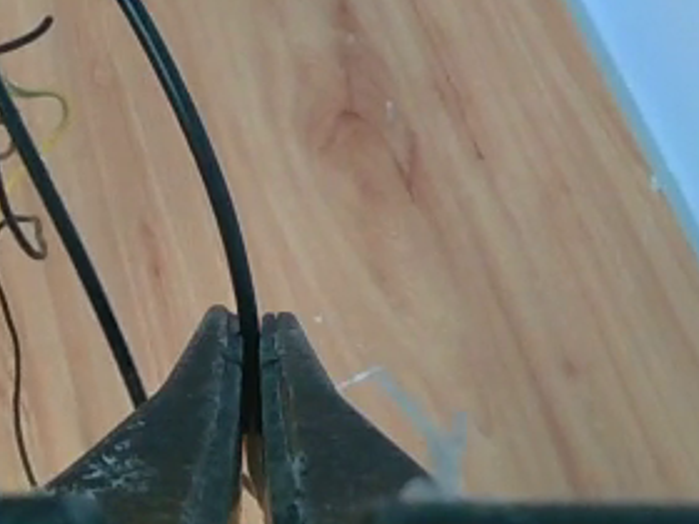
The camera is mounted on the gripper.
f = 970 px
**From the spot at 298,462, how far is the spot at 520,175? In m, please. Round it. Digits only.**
0.38

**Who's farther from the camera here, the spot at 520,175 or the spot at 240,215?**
spot at 520,175

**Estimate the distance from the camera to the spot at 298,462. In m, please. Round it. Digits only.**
0.09

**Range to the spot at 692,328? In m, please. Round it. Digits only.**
0.46

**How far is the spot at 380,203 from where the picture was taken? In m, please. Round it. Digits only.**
0.42

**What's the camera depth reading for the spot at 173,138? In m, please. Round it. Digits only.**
0.39

